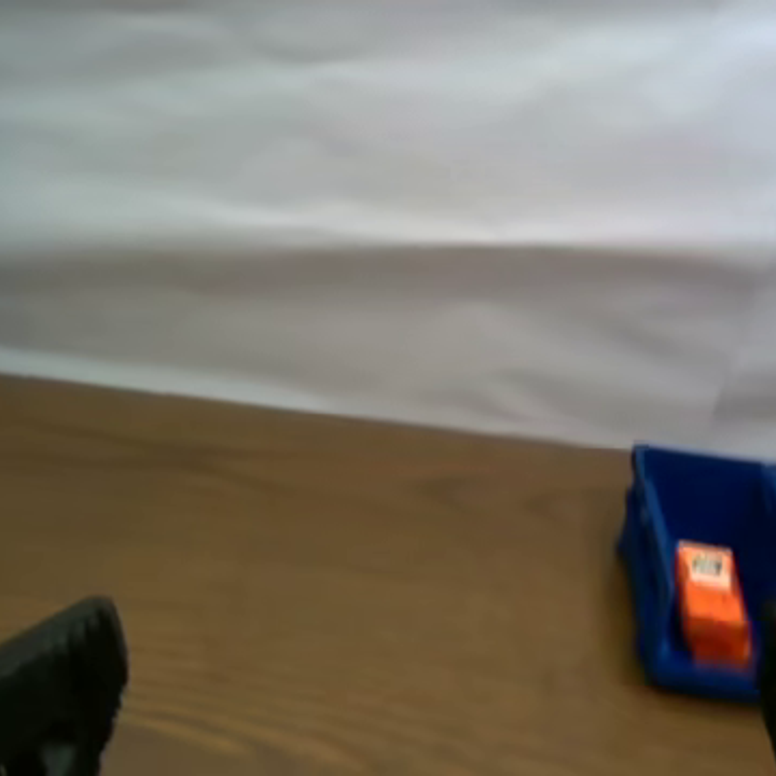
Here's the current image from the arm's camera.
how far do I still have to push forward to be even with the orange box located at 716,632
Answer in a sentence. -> Along where the gripper points, the separation between its tips and the orange box located at 716,632 is 248 millimetres.
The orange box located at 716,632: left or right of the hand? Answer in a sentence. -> To grasp the orange box located at 716,632, the jaws have to slide right.
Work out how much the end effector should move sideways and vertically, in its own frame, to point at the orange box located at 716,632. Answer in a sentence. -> To line the gripper up with the orange box located at 716,632 in its own frame, it should move 158 millimetres to the right and 242 millimetres down.
